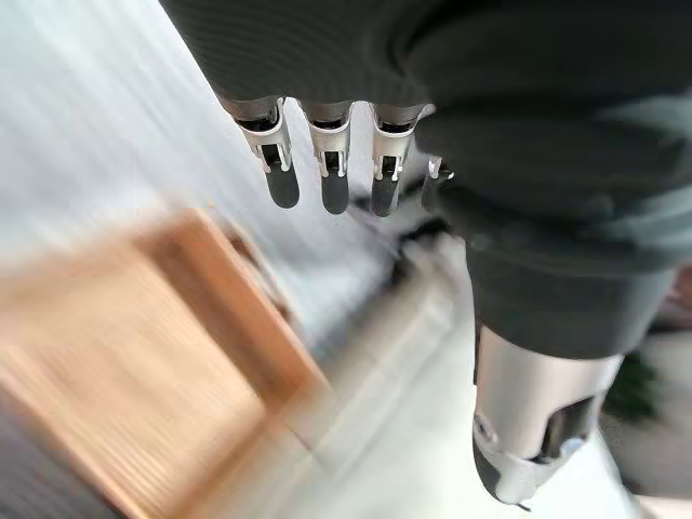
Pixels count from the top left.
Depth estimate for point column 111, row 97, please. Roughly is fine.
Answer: ~67 cm.
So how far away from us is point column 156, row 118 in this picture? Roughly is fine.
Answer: ~72 cm.
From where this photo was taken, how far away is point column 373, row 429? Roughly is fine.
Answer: ~57 cm.
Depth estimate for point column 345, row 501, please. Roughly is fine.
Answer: ~46 cm.
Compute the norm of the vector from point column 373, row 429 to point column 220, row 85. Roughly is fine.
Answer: ~57 cm.
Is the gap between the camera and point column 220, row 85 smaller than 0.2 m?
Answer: Yes.
